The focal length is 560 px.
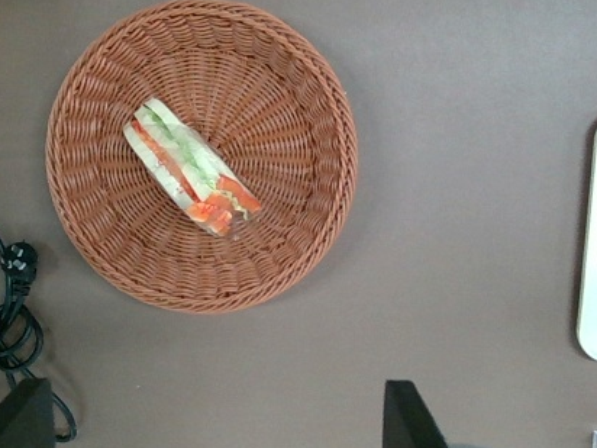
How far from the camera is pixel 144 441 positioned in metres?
0.624

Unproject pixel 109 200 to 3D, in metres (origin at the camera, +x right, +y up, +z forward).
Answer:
(-0.193, 0.024, 0.563)

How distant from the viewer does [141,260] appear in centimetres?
56.0

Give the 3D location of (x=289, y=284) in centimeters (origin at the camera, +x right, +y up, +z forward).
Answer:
(-1.0, -5.8, 53.9)

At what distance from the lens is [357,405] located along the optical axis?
62.1cm

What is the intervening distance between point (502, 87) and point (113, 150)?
394 millimetres

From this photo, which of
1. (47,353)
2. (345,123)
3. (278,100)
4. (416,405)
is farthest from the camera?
(47,353)

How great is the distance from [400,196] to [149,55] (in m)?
0.287

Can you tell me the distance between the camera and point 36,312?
59.6 centimetres

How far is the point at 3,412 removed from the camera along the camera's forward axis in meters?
0.124

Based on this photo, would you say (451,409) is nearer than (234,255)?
No

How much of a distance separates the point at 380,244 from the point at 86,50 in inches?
13.56

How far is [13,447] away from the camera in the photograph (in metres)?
0.122

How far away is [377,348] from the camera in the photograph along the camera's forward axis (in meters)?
0.611

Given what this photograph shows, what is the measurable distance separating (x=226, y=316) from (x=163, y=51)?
11.03 inches

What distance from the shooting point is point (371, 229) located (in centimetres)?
58.9

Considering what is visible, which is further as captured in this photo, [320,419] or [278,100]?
[320,419]

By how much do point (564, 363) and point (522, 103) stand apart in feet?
0.915

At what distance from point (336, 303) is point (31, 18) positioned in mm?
429

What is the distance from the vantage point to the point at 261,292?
1.773ft

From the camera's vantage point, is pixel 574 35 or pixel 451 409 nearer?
pixel 574 35

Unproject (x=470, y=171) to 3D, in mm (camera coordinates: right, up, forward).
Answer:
(174, 53, 581)

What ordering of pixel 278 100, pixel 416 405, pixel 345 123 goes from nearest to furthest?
pixel 416 405
pixel 345 123
pixel 278 100
